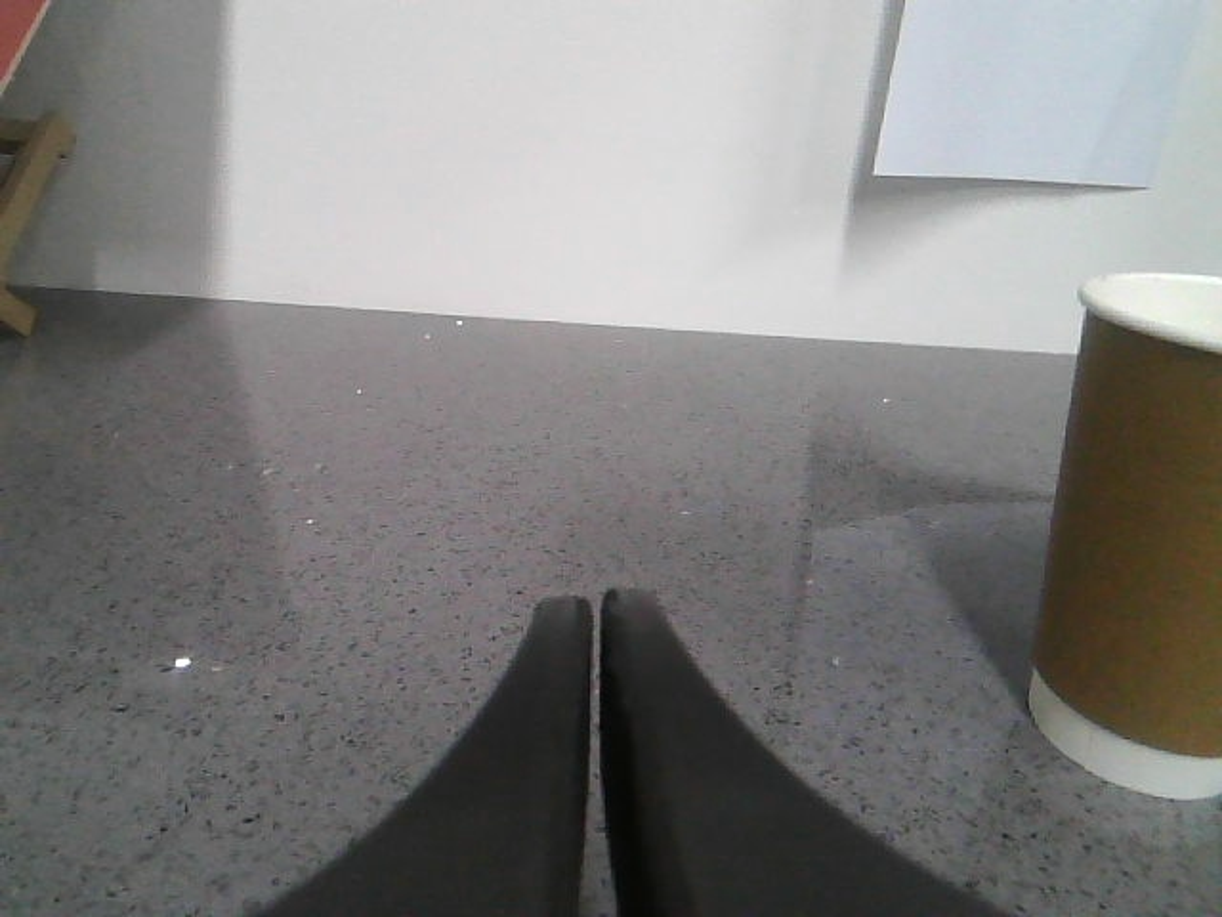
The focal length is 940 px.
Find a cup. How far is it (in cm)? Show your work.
Location: (1137, 537)
Opposite edges: (1124, 274), (1124, 786)
Span in the image = 786 − 274 = 512 px
Real span ≈ 15.0 cm
Depth = focal length × real span ÷ span in the image = 940 × 15.0 ÷ 512 = 27.5 cm
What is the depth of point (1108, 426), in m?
0.261
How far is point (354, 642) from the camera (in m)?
0.305
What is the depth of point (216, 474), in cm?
41.4
